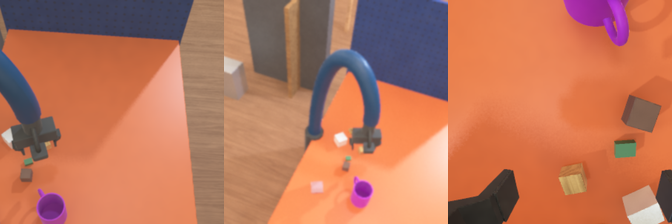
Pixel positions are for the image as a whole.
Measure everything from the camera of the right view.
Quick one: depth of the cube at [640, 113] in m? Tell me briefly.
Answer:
Close to 0.158 metres.
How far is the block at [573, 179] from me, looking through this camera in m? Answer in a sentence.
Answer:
The camera is 0.188 metres from the block at [573, 179].
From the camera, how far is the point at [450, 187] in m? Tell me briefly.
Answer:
0.271 metres.
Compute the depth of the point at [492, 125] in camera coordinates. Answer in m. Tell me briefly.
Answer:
0.224 metres or so.
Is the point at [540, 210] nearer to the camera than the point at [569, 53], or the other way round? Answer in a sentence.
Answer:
The point at [569, 53] is nearer the lens.
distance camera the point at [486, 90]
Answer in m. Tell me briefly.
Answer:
About 0.217 metres.
